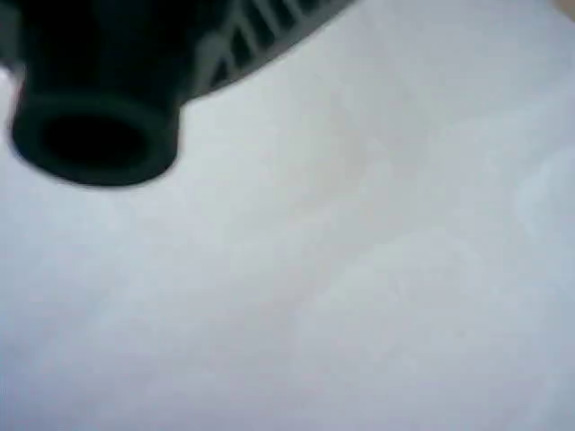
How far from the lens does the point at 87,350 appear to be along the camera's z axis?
246mm

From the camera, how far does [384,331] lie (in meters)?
0.255

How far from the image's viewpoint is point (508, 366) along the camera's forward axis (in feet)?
0.875

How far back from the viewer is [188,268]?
0.236 m

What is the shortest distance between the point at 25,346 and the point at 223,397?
123mm

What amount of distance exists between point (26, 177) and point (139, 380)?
136 millimetres

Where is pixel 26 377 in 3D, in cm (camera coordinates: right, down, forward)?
(-16.7, 10.0, 24.9)

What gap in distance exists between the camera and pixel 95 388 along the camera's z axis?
25.3cm

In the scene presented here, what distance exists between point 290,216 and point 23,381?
19.4cm

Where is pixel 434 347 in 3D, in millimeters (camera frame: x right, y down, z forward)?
(87, 84, 259)

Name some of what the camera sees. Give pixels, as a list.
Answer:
- black sleeve (94, 135)

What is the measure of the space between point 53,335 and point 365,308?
0.188m

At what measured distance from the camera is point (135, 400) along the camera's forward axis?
25.7 cm

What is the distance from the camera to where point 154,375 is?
253mm

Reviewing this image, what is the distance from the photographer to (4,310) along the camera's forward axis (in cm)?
23.6
